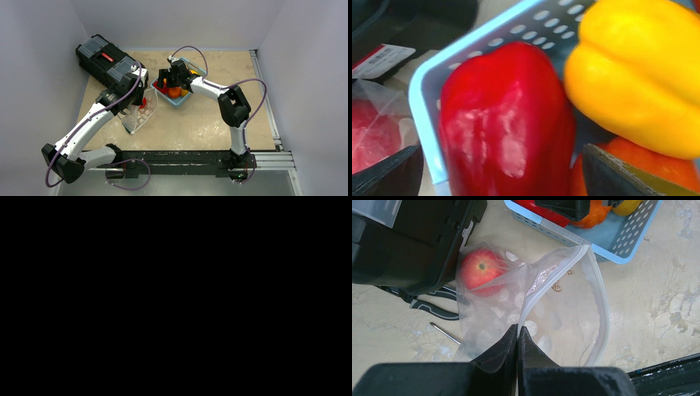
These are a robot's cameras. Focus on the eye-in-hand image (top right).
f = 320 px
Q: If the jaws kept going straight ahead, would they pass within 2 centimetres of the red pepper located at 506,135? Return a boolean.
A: true
